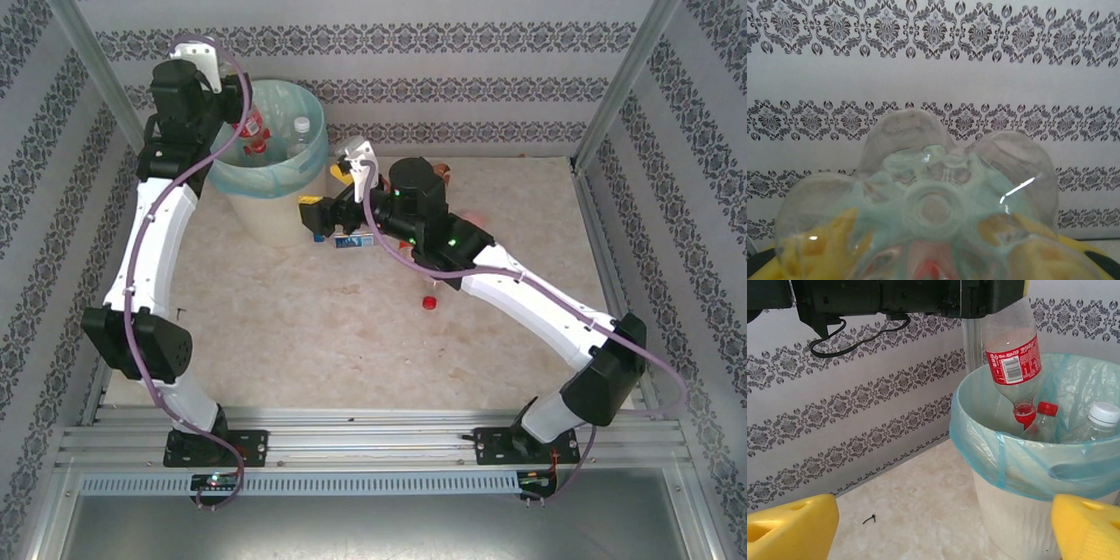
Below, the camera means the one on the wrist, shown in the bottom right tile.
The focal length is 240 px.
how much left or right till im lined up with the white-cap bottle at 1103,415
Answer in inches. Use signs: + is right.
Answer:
7.1
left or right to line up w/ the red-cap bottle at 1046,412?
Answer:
right
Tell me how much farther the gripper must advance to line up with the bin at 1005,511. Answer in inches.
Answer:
7.5
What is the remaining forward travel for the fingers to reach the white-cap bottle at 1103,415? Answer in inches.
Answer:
6.8
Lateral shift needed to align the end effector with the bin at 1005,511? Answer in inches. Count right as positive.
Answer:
3.6
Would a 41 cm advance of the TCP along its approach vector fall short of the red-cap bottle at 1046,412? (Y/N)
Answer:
N
